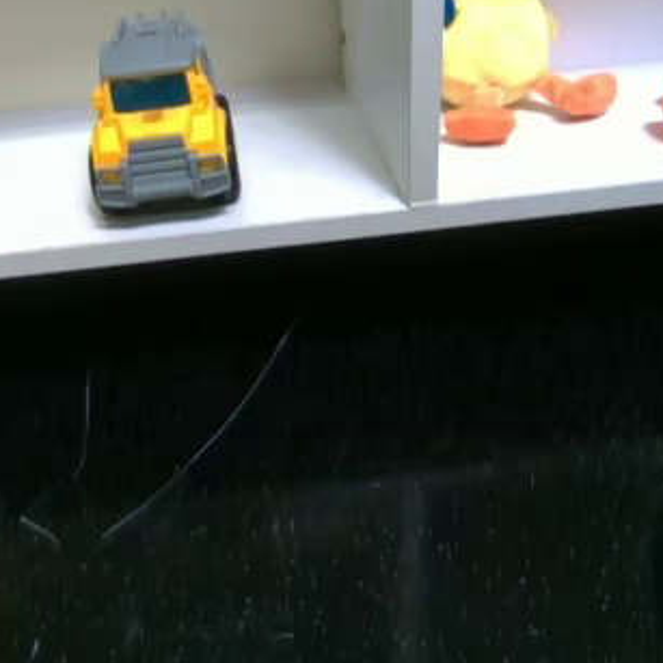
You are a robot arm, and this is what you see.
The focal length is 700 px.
Splitting the image down the middle, would the right piece hold less or more of the yellow duck than the left piece?
Answer: more
After img = np.flipud(img), which side of the yellow duck is the truck on, right or left?
Answer: left
To slide the truck away from the centre of the photo, which side of it should you push on, left or right?
Answer: right
Trimming the image upward from its lower edge, which of the truck or the yellow duck is the last to be trimmed off?
Answer: the yellow duck
